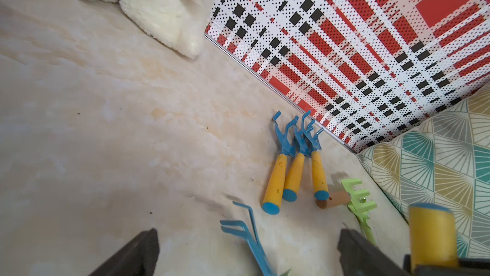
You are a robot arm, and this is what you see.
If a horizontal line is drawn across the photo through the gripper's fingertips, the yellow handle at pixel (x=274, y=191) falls above it.
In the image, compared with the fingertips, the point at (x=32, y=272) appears lower.
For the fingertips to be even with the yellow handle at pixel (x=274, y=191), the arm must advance 15.1cm.
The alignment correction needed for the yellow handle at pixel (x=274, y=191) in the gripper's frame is 3.9cm right and 11.3cm down.
